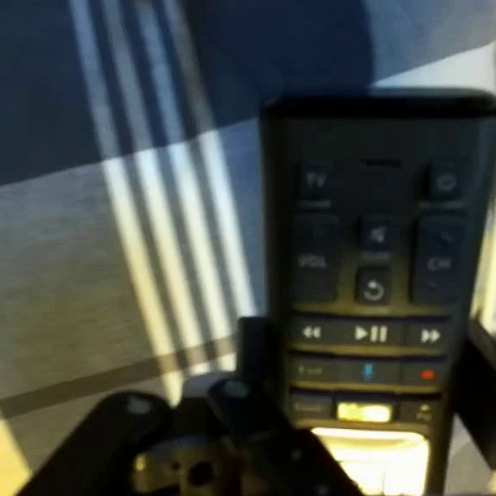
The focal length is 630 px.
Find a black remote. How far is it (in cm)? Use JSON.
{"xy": [381, 161], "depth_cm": 13.1}
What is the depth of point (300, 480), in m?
0.091
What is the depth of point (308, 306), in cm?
14.5
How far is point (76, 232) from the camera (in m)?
0.205
